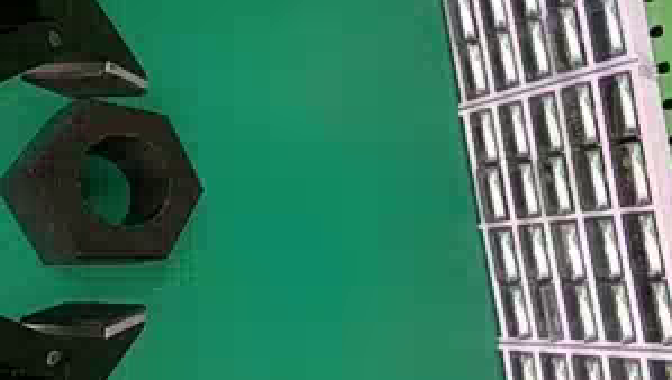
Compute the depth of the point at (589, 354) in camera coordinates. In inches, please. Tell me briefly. About 22.7 in from the camera.
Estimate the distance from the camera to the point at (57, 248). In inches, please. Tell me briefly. Looks like 9.8 in.
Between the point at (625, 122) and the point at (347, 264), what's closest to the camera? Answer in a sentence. The point at (347, 264) is closer to the camera.
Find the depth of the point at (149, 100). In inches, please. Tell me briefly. About 13.3 in from the camera.
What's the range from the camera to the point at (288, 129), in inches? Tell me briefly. Looks like 16.8 in.
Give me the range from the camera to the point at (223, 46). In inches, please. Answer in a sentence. The point at (223, 46) sits about 15.3 in away.
